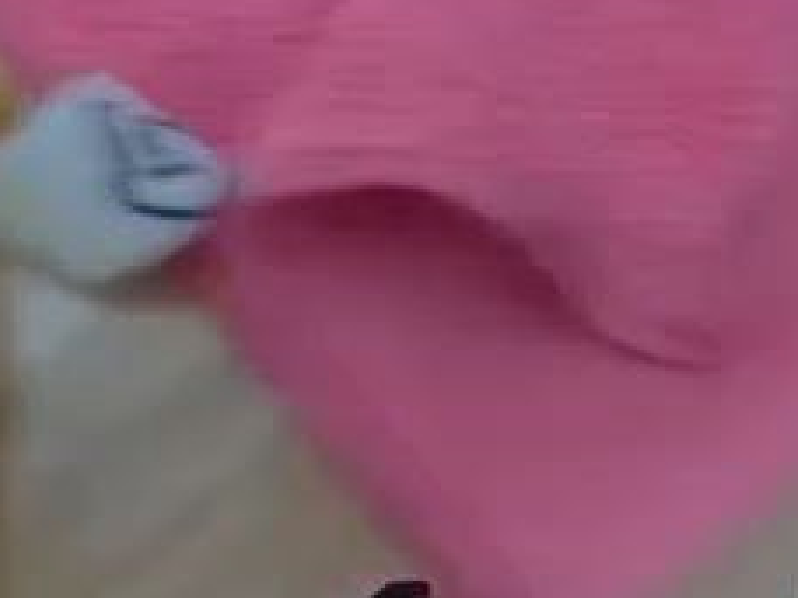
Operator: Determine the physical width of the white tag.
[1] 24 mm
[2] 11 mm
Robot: 1
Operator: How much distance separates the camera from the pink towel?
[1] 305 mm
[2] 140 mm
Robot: 2
